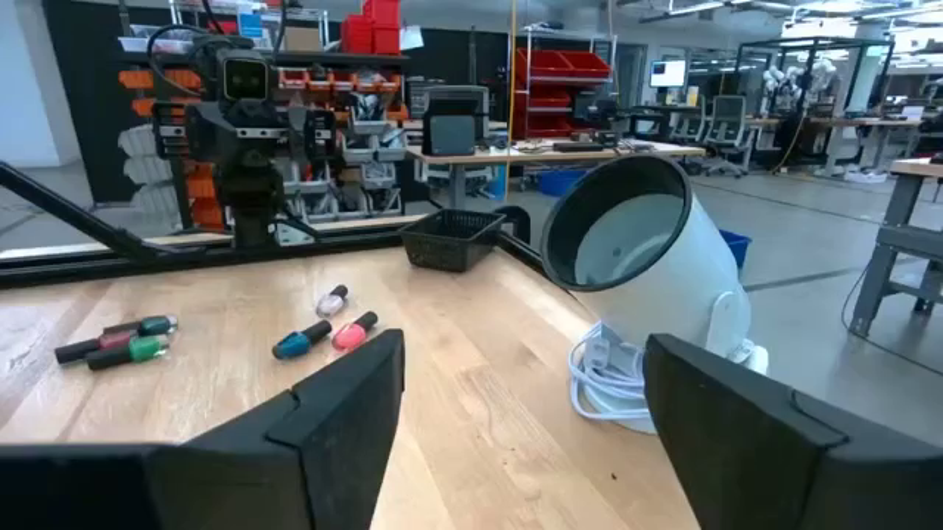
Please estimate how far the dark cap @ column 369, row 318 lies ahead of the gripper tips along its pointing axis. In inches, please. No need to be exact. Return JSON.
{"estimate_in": 14}
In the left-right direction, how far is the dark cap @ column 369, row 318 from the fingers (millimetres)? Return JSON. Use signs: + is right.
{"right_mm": -120}
